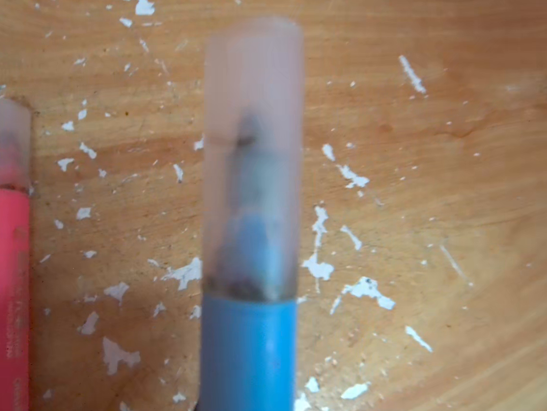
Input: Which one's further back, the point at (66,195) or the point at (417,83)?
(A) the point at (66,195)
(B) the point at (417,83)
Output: (B)
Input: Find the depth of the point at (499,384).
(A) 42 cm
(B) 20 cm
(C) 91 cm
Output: (B)
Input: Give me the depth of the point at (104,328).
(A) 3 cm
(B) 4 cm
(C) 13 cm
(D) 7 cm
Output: (C)
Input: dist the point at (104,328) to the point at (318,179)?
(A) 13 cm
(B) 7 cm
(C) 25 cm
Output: (A)
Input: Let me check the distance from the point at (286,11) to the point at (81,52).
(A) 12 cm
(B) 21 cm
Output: (A)
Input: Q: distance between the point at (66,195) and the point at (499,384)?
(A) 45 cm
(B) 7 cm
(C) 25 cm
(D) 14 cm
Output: (C)
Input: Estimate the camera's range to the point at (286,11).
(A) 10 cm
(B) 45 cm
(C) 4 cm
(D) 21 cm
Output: (D)
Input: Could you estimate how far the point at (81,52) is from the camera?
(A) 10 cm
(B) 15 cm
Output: (B)
